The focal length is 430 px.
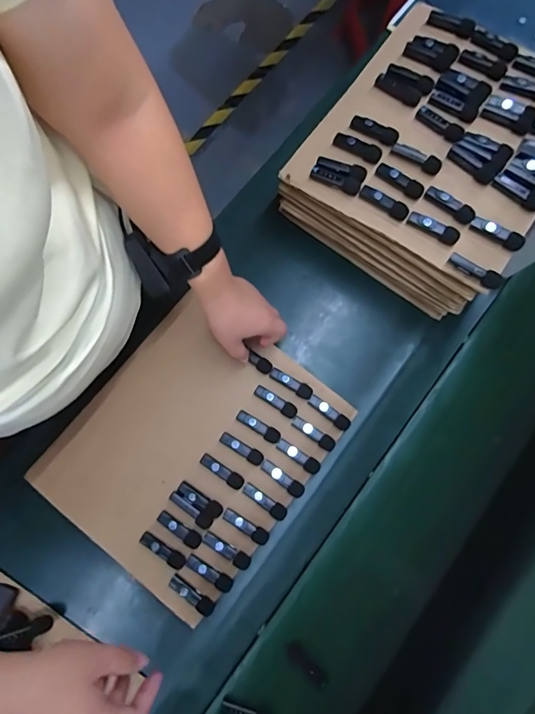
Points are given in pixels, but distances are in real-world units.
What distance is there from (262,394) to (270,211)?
0.283 metres

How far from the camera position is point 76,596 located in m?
0.551

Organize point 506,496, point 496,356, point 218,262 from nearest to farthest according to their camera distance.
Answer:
point 218,262
point 496,356
point 506,496

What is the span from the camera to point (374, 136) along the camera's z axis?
55.5 centimetres

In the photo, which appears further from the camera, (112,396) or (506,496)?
(506,496)

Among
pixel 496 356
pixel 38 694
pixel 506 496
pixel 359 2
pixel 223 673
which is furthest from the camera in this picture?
pixel 359 2

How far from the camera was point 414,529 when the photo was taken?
0.570 meters

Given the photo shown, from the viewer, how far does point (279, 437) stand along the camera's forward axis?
1.899 ft

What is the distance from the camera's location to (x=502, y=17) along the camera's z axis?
0.762m

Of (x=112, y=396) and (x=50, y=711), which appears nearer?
(x=50, y=711)

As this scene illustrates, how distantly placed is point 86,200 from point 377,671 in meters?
0.597

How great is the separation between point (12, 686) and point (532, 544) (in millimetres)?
753

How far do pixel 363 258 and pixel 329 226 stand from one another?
2.65 inches

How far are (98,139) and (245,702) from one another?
25.11 inches

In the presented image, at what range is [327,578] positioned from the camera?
555mm

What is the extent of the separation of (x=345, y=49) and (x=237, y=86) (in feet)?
1.290

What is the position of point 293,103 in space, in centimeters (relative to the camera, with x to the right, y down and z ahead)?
(8.8, -87.8, 148.6)

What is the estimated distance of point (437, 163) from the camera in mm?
536

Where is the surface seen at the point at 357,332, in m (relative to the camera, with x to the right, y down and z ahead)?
(0.135, -0.037, 0.641)

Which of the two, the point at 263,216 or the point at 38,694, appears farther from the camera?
the point at 263,216

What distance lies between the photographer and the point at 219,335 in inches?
20.48

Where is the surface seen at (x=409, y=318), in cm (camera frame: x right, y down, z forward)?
(21.0, -5.7, 63.5)

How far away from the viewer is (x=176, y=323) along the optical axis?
592 mm
